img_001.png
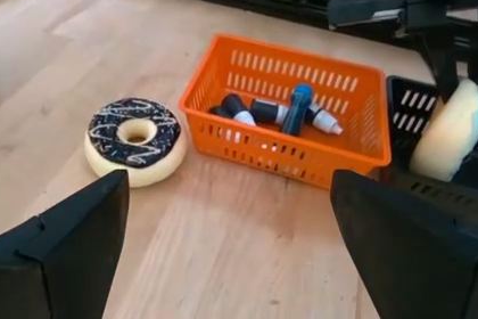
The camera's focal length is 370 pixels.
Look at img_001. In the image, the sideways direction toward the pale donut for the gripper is right.
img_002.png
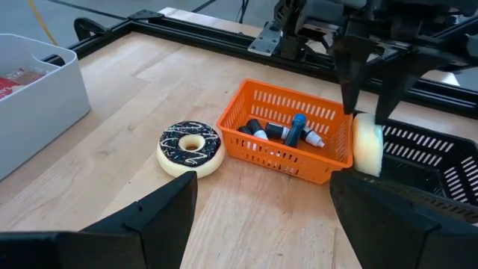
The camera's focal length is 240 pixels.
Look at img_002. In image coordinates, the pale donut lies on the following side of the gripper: right.
